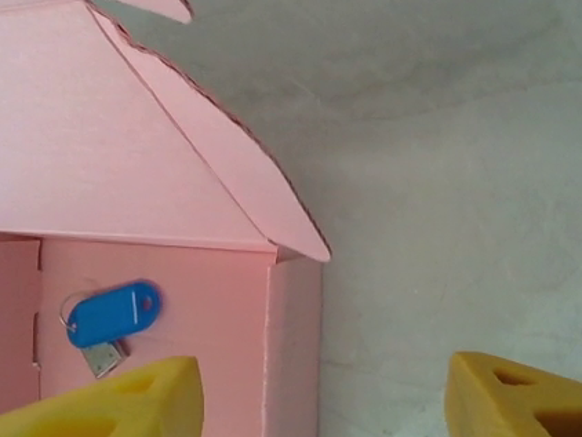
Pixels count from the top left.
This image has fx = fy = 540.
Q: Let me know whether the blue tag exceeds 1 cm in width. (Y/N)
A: Y
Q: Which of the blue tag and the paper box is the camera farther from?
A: the blue tag
